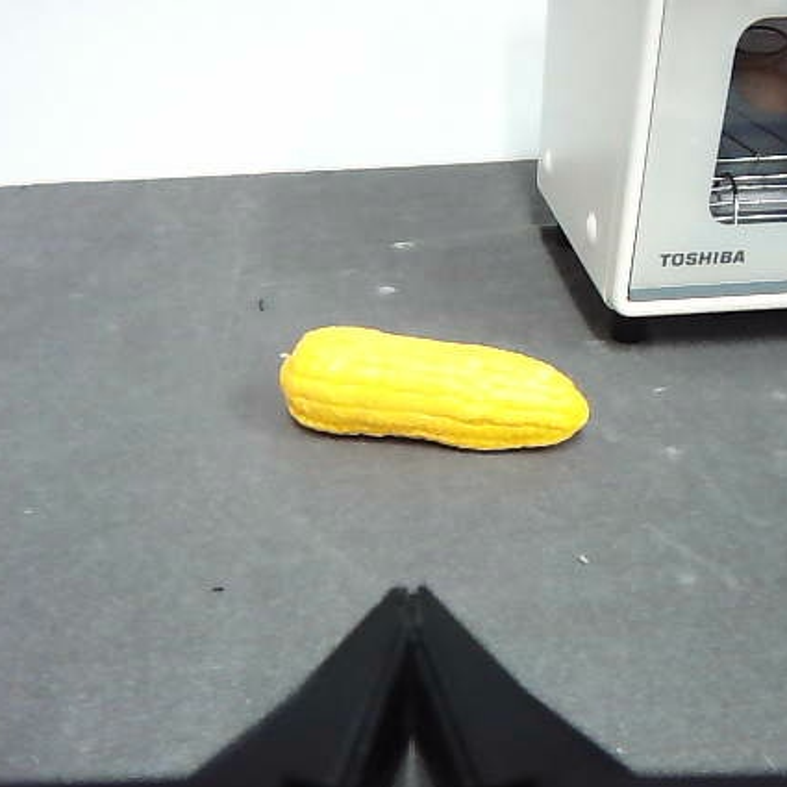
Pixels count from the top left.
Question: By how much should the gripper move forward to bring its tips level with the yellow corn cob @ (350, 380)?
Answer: 23.8 cm.

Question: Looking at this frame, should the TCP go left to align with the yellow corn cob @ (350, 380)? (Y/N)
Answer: Y.

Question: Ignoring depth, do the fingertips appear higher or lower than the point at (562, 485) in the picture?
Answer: Lower.

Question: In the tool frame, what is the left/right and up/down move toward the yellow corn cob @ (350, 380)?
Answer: 2.5 cm left / 2.8 cm down.

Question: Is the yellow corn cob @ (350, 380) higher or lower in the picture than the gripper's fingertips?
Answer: Higher.

